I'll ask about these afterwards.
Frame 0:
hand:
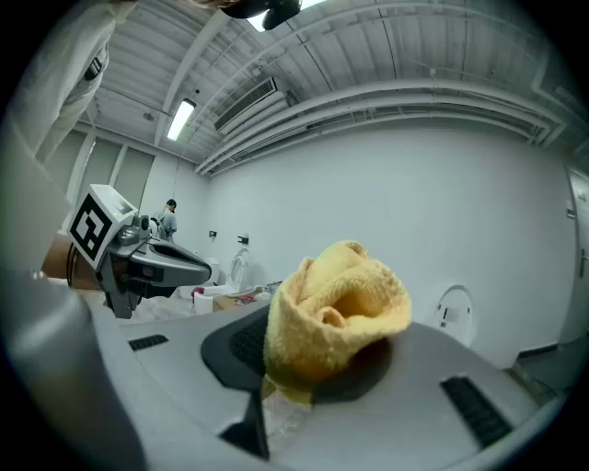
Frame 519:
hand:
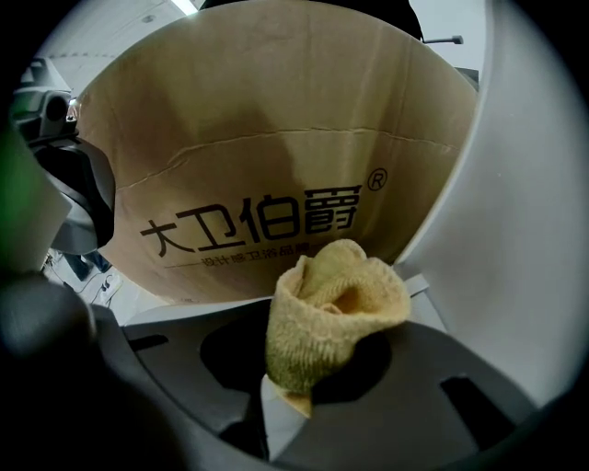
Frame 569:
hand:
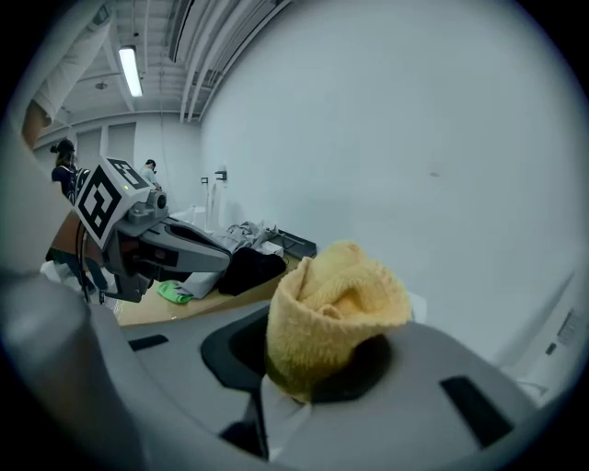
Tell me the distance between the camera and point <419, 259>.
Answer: around 1.1ft
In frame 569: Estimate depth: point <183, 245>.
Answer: around 0.4ft
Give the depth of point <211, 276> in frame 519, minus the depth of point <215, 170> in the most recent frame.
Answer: -4.6ft
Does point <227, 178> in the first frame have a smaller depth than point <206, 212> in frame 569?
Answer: no
